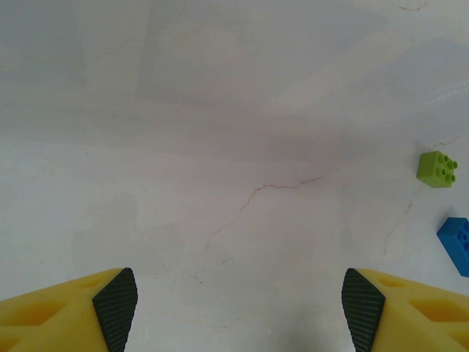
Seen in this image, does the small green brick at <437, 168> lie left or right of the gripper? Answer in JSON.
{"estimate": "right"}
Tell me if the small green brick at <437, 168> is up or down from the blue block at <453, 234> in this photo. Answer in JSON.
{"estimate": "up"}
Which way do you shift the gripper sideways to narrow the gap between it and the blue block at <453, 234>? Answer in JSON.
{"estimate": "right"}
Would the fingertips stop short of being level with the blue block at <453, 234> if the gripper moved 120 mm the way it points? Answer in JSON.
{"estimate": true}
